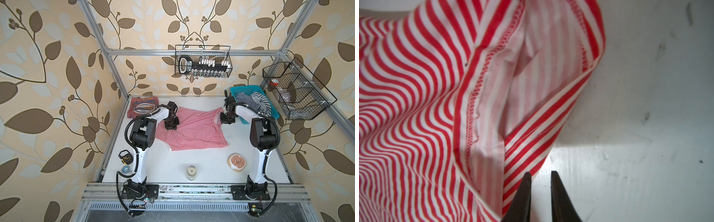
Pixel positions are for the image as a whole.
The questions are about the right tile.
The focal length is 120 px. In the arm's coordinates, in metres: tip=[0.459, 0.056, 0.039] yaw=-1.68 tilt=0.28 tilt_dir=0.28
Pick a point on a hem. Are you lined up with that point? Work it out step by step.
Hem: at (532, 134)
Where the gripper would land: (541, 163)
Offset right in the picture ≈ -0.008 m
Offset up in the picture ≈ 0.026 m
Picture right, in the arm's axes = (cos(yaw), sin(yaw)) = (cos(-1.68), sin(-1.68)) = (-0.109, -0.994)
Picture up, in the arm's axes = (-sin(yaw), cos(yaw)) = (0.994, -0.109)
Move = offset right · picture right + offset up · picture up = -0.008 · (-0.109, -0.994) + 0.026 · (0.994, -0.109) = (0.027, 0.005) m
Goal = tip + move = (0.459, 0.056) + (0.027, 0.005) = (0.486, 0.061) m
Length of the move = √(0.027² + 0.005²) = 0.027 m
Lined up (within 0.02 m)? 0.027 ≥ 0.02, so no
